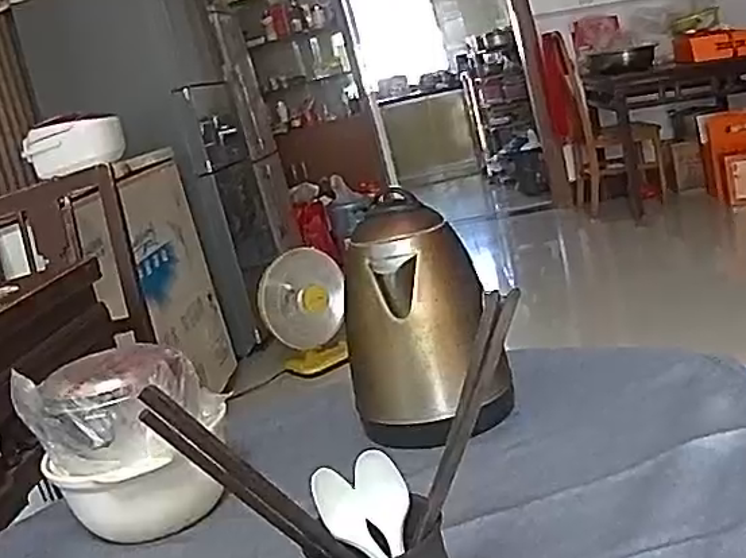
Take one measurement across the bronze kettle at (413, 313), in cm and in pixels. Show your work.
Physical span ≈ 24.0 cm
Edge pixels: (409, 191), (419, 447)
Apparent span = √((419 − 409)² + (447 − 191)²) = 256 px
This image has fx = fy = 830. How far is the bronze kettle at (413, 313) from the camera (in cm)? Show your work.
Distance from the camera = focal length × physical span ÷ apparent span = 830 × 24.0 ÷ 256 = 77.8 cm
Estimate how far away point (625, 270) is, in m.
3.144
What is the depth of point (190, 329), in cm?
269.5
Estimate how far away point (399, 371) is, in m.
0.754
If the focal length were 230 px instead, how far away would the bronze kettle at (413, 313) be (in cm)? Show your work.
Distance from the camera = focal length × physical span ÷ apparent span = 230 × 24.0 ÷ 256 = 21.6 cm
